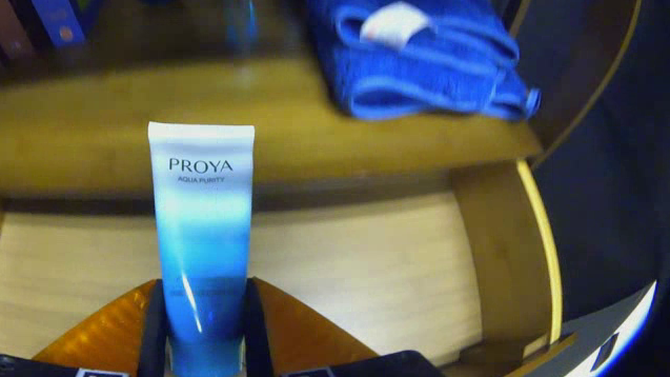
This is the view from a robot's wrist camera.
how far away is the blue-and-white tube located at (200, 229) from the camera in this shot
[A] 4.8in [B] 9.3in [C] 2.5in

A

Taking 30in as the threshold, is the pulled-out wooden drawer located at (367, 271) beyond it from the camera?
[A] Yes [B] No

B

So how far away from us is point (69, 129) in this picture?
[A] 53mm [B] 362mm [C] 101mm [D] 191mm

D

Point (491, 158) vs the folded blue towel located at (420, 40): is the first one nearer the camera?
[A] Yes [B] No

B

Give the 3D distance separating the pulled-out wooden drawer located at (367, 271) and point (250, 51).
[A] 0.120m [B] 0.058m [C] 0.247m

C

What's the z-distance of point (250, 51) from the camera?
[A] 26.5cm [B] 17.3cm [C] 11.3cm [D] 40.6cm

A

